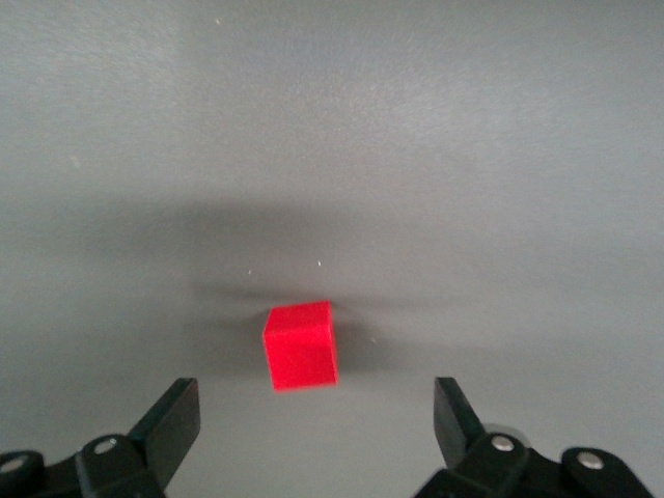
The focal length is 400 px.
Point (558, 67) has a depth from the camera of 0.213 m.
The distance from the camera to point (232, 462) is 0.265 m.
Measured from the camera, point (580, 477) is 0.090 m away.
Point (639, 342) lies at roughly 0.254 m from the camera.
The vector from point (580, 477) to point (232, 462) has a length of 0.232 m.
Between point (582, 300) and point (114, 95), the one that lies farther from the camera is point (582, 300).
